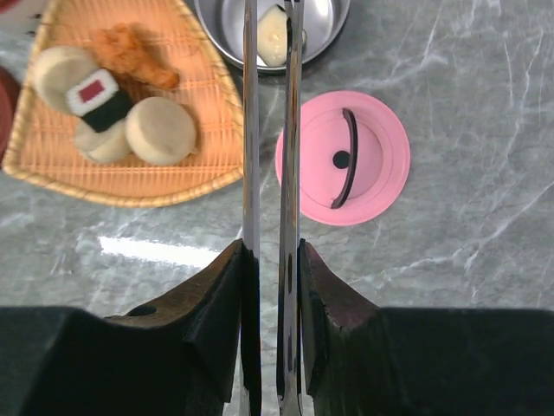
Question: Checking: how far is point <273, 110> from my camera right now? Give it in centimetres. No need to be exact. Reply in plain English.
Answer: Around 33 cm.

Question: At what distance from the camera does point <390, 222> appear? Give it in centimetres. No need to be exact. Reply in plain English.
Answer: I'd say 33 cm.

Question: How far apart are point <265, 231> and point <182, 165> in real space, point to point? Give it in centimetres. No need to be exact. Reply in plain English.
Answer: I get 10 cm.

